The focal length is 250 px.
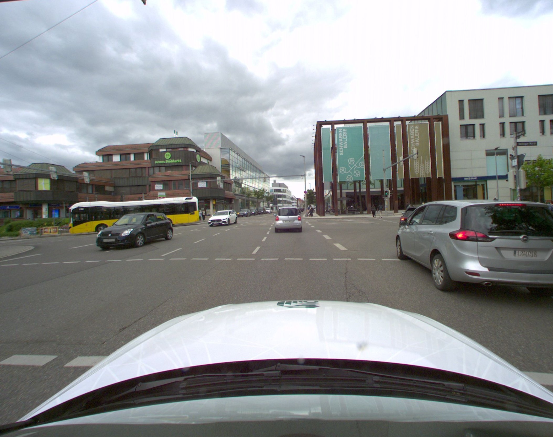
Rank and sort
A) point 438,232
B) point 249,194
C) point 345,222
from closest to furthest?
point 438,232
point 345,222
point 249,194

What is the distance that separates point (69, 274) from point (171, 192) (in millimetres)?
41185

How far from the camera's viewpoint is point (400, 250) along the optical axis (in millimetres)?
6986

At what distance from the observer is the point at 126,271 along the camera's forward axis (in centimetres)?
662

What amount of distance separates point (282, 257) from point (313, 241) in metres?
3.54

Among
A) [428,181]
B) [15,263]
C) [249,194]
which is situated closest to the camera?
[15,263]

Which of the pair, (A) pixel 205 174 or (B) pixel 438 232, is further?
(A) pixel 205 174

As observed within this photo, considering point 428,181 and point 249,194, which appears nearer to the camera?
point 428,181

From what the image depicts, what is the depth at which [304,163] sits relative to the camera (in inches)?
1364

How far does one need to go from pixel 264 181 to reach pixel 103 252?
2673cm

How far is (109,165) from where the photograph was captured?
52.6 metres

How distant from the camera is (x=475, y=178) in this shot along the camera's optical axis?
33.2 meters

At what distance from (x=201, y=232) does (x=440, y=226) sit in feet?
48.9

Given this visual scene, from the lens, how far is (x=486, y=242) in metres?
3.74

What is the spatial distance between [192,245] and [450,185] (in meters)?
34.2

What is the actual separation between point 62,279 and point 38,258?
5.31 meters

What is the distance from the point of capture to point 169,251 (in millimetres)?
9406

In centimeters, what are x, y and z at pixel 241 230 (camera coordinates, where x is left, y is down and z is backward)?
(224, 75, -1704)

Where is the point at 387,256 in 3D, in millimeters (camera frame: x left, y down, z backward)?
(-3327, 1112, -7417)

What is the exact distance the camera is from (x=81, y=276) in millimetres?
6436

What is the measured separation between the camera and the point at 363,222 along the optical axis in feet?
71.0

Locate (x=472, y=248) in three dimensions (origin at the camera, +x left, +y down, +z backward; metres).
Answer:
(-3.12, 0.47, -3.84)

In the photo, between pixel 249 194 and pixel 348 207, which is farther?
pixel 249 194
